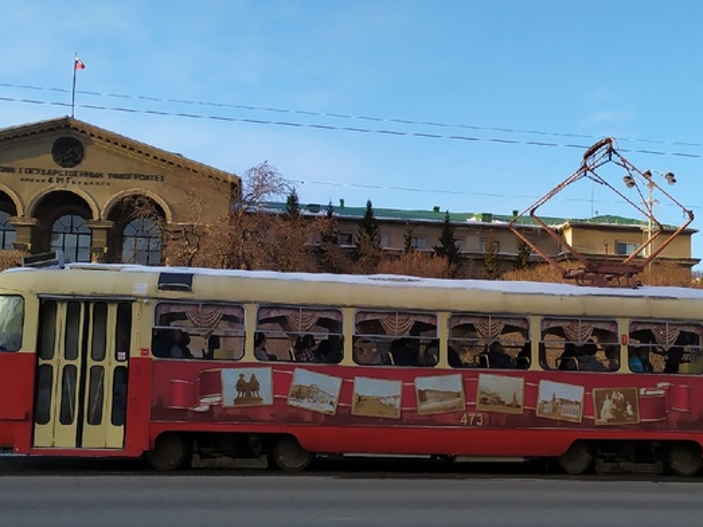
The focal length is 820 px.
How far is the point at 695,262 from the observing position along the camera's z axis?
230 feet

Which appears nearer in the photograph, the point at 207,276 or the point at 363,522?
the point at 363,522

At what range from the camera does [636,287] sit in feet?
47.7

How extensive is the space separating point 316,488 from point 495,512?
2.78m

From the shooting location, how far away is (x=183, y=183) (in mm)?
59218

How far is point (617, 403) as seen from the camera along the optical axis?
13.4 metres

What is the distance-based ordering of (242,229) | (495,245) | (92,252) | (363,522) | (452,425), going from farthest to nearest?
(495,245) > (92,252) > (242,229) > (452,425) > (363,522)

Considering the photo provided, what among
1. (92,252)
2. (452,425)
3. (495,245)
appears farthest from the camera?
(495,245)

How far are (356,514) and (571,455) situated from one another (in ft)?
18.3

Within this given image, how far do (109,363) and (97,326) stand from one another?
640 mm

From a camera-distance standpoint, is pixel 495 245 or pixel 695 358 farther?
pixel 495 245

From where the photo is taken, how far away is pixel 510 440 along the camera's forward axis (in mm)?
13266

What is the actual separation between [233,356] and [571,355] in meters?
5.63

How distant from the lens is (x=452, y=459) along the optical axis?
1478 centimetres

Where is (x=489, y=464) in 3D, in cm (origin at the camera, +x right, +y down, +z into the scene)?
(253, 367, 1477)

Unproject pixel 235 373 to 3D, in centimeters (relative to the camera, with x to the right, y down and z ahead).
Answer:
(-182, 174, 1309)

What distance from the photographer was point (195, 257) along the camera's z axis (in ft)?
114

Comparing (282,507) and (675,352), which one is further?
(675,352)

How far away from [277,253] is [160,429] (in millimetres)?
22113

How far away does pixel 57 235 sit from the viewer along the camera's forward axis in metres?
59.8

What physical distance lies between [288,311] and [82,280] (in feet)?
10.7

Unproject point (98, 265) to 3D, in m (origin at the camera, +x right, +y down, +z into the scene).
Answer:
(-4.10, 0.04, 13.68)

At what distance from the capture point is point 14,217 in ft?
193
